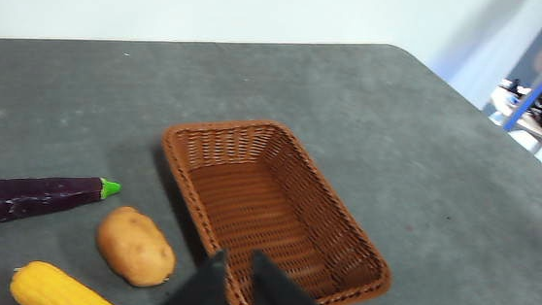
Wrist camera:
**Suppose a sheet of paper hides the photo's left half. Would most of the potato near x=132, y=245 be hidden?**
Yes.

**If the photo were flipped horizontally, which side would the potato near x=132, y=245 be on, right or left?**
Right.

